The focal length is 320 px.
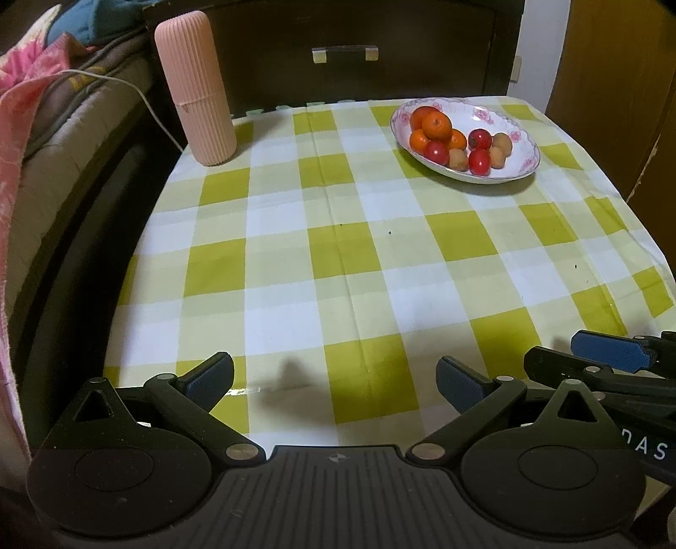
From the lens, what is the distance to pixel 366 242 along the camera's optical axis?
0.883 feet

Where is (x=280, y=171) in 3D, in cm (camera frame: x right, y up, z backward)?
(-6.2, 12.6, -32.8)

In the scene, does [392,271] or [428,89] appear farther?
[428,89]

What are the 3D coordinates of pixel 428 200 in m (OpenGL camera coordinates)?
(0.091, 0.085, -0.298)

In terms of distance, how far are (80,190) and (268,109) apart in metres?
0.298

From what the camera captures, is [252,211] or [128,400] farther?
[252,211]

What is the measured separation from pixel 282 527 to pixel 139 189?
0.422 meters

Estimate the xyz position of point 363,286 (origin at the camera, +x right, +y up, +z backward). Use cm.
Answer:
(2.1, -0.1, -24.4)

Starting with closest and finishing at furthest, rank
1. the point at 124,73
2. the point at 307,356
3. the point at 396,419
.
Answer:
the point at 396,419 < the point at 307,356 < the point at 124,73

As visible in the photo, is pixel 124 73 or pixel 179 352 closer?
pixel 179 352

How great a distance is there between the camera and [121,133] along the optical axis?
29.5 cm

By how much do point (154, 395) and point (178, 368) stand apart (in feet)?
0.468

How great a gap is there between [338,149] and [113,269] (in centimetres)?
28.3

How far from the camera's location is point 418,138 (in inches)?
12.15

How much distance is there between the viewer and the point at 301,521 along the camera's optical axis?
0.041 m

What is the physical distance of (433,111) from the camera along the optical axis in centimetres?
29.1

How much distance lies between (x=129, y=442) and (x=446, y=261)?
0.829 ft

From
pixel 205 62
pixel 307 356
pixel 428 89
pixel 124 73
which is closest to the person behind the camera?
pixel 307 356

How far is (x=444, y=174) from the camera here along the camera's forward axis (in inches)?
11.54

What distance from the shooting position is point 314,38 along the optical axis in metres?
0.330

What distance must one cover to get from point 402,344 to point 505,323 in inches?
3.44

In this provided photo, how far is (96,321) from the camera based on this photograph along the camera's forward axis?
0.225 meters

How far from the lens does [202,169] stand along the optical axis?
339 mm
